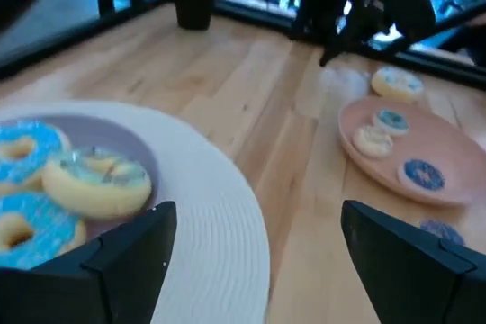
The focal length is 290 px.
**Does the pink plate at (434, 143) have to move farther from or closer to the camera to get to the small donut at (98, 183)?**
Closer

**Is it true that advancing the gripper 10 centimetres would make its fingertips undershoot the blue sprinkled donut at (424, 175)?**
Yep

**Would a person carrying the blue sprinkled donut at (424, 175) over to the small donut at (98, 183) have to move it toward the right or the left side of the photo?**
Left

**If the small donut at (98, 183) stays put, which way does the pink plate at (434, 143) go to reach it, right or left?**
Left

